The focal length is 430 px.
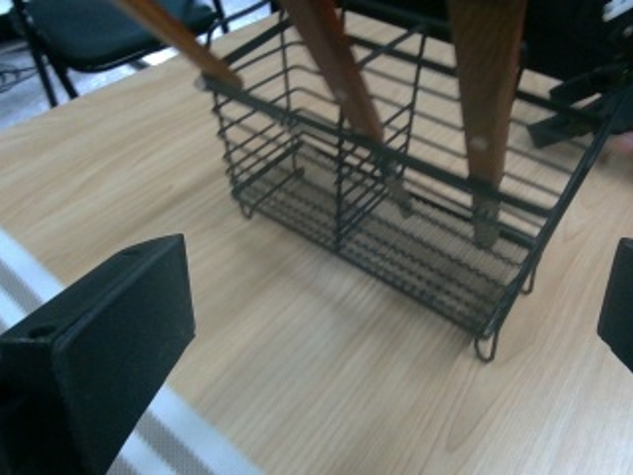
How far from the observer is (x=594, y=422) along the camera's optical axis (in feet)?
0.731

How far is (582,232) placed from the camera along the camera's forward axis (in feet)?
1.034

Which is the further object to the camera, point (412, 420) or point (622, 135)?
point (622, 135)

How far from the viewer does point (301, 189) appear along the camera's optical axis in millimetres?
359

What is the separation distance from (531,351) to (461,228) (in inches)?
4.20

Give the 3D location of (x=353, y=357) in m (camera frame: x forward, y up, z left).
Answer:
(0.258, -0.072, -0.023)

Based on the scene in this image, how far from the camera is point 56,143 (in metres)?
0.417

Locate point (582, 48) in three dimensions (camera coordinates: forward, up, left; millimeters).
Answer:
(1092, 512, -719)

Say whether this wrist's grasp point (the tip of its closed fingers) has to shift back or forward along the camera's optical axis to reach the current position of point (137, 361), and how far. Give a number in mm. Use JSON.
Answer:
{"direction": "back", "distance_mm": 40}

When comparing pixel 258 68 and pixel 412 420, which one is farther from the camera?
pixel 258 68

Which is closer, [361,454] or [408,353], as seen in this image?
[361,454]

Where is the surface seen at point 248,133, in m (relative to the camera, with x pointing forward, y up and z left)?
(0.418, 0.099, 0.064)

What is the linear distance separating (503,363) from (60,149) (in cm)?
41.0

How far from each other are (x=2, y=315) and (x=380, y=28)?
0.519m

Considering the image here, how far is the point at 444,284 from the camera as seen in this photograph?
11.44 inches

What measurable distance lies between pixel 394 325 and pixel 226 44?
438mm

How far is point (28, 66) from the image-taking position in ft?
5.862

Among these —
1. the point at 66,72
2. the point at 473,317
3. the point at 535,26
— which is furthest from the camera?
the point at 535,26

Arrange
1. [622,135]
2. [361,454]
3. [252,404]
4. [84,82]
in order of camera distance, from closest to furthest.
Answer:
1. [361,454]
2. [252,404]
3. [622,135]
4. [84,82]

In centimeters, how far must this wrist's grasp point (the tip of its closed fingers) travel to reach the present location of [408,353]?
16.3

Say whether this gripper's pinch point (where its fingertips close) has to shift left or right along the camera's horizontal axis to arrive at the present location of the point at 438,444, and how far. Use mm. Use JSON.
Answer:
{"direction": "right", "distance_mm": 44}

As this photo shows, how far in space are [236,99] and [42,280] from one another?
0.190 meters

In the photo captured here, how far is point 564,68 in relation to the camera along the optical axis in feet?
3.784

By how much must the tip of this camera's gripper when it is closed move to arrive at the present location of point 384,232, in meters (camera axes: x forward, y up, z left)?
(0.212, 0.011, -0.032)

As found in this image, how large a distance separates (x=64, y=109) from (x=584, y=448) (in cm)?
52.1

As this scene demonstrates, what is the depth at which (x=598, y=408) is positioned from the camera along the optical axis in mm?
227

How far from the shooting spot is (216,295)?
294 mm
